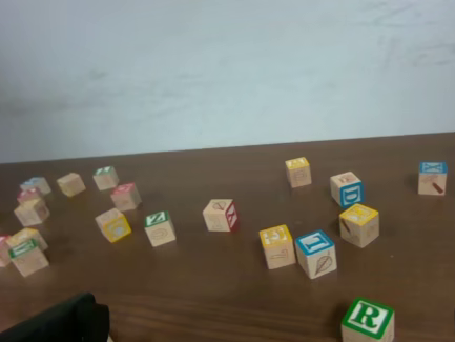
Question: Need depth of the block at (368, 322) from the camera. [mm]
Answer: 247

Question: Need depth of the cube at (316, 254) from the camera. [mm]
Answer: 323

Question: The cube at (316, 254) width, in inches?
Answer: 1.5

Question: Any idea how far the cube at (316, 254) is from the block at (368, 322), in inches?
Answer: 3.5

